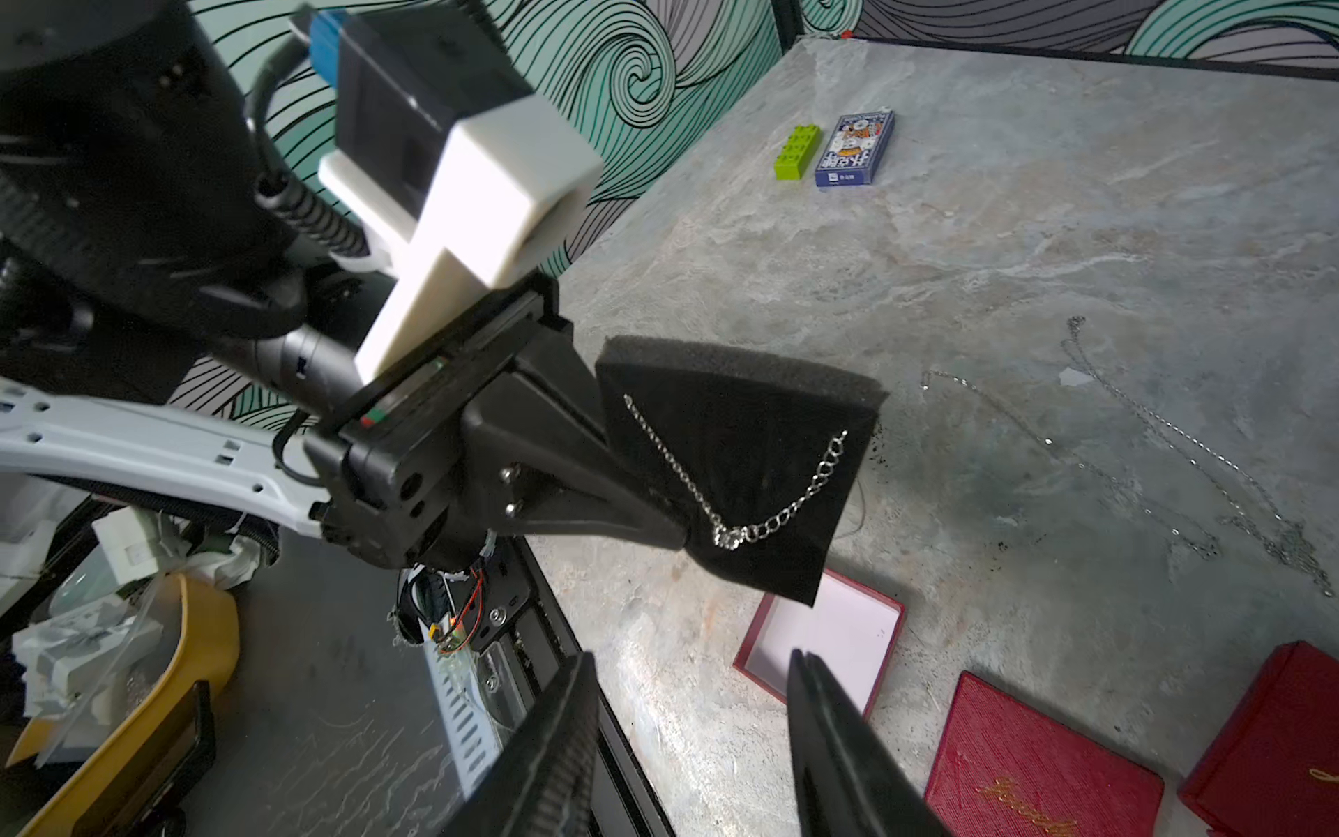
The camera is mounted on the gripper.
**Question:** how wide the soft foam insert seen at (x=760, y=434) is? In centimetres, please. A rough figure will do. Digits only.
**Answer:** 8

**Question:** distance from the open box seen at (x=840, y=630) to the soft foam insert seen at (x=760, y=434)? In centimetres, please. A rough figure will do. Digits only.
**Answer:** 24

